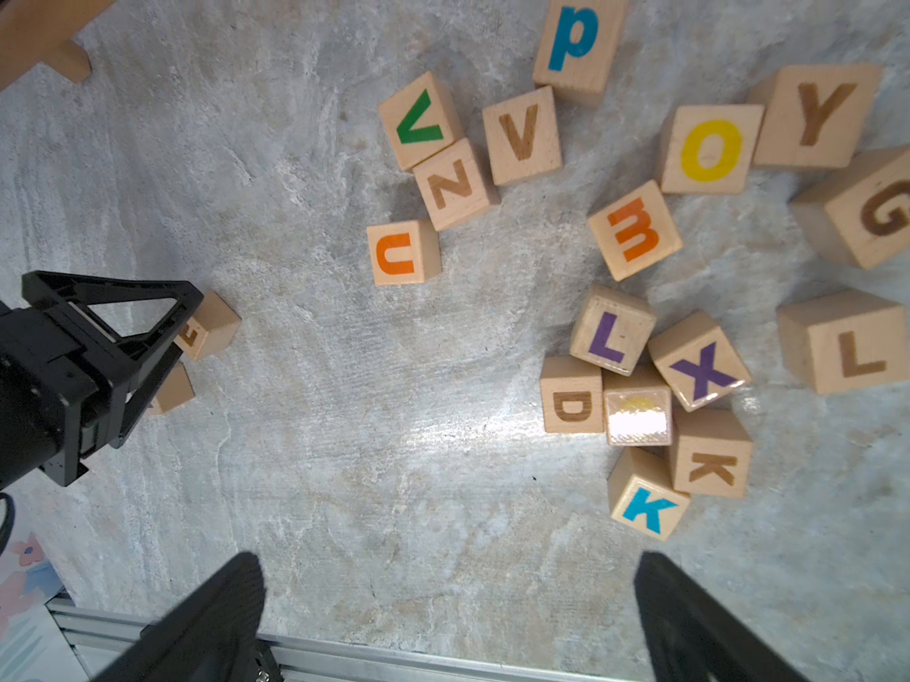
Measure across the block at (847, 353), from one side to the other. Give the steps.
Physical size ≈ 3.8 cm
Opposite edges: (837, 294), (854, 388)
Size in the image = √((854 - 837)² + (388 - 294)²) = 96 px
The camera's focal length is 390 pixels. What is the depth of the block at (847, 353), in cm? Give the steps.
Depth = focal length · physical size / size in the image = 390 · 3.8 / 96 = 15.4 cm
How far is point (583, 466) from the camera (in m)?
0.24
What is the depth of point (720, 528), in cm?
22.7
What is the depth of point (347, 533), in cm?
32.1
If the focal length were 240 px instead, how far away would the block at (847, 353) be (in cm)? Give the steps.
Depth = focal length · physical size / size in the image = 240 · 3.8 / 96 = 9.5 cm
